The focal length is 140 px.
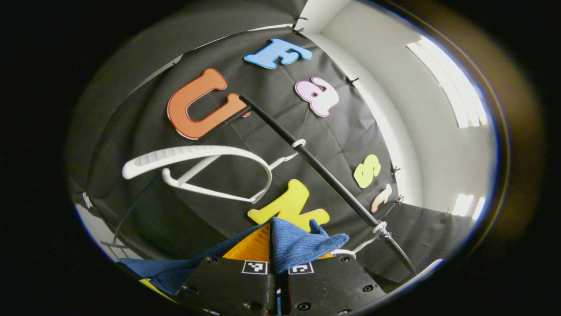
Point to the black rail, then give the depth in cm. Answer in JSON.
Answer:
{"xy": [328, 174], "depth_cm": 20.4}

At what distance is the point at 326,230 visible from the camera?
0.59 m

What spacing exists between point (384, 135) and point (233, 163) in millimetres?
999

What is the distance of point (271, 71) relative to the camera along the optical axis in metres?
0.49

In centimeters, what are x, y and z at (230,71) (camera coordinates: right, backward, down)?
(-20.1, -44.7, -39.8)

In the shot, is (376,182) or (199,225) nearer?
(199,225)

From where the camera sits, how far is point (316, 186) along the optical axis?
563 millimetres

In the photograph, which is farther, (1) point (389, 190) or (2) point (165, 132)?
(1) point (389, 190)

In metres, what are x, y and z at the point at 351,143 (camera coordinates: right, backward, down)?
(0.361, -0.648, -0.084)

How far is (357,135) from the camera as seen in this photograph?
65.8 cm

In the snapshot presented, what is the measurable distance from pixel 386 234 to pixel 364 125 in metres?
0.70

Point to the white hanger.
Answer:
(195, 169)

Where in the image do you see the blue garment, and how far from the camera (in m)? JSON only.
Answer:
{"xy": [301, 247], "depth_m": 0.080}

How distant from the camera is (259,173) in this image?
495 millimetres

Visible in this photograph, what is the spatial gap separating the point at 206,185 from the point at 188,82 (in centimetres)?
46.6

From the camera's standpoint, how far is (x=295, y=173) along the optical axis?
0.53 m

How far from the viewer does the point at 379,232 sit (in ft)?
0.52

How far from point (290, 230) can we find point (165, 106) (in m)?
0.60

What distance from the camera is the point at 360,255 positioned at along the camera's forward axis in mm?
585

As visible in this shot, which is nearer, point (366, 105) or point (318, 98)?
point (318, 98)
